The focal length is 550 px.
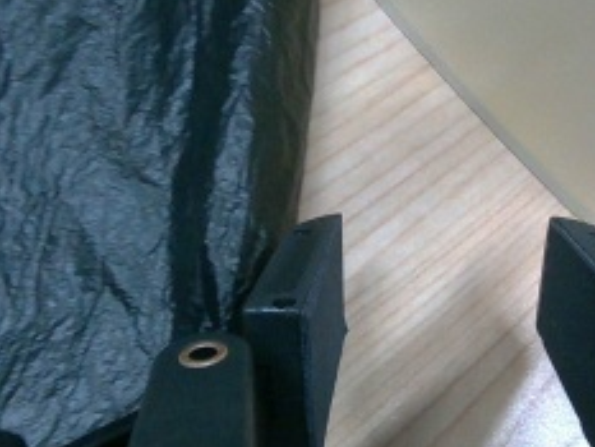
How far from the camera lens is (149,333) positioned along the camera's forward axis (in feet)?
0.36

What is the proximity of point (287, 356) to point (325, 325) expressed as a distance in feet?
0.03

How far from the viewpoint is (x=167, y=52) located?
0.13m

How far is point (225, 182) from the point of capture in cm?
10.9

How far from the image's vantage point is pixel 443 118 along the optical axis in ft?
0.43

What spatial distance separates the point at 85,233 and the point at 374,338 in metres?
0.06

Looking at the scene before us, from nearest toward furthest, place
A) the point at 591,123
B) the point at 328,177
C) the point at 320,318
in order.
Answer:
1. the point at 320,318
2. the point at 591,123
3. the point at 328,177

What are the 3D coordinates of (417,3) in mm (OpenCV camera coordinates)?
(29, -53, 131)

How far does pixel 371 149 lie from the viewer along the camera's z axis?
0.13m

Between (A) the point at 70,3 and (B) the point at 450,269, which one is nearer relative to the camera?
(B) the point at 450,269

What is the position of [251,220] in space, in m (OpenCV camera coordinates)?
(-0.008, 0.000, 0.107)

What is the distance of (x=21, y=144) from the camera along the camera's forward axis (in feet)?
0.41

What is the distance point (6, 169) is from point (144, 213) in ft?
0.10

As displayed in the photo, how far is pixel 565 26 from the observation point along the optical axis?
9.6 cm

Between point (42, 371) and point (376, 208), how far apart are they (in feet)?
0.23

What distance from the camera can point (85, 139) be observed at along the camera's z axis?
4.92 inches

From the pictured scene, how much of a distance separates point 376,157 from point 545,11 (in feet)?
0.15

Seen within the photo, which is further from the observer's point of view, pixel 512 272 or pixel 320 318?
pixel 512 272

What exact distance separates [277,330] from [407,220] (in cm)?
5.6

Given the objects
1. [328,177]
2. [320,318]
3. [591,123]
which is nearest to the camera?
[320,318]

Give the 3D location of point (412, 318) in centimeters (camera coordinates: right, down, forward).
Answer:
(2.4, 1.9, 11.0)

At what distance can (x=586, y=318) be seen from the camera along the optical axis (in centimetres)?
7.5

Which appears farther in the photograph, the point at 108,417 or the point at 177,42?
the point at 177,42
